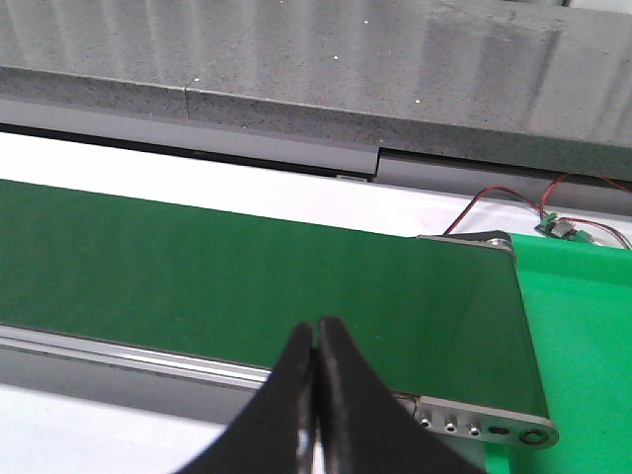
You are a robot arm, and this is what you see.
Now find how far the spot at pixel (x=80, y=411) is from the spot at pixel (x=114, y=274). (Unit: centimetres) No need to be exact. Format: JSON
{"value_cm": 10}
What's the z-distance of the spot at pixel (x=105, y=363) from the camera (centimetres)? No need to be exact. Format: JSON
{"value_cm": 31}
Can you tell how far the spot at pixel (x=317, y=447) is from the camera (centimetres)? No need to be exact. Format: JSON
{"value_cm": 20}
